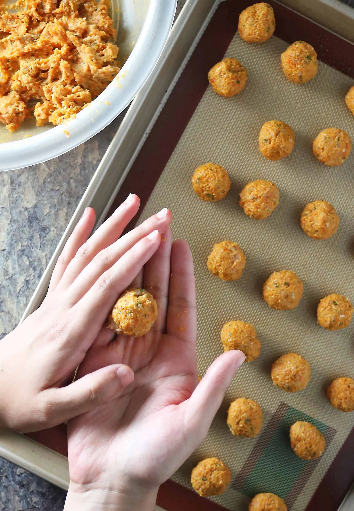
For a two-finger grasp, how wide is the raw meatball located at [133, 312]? Approximately 3.4 cm.
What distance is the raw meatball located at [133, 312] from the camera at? Maybe 45.2 cm.
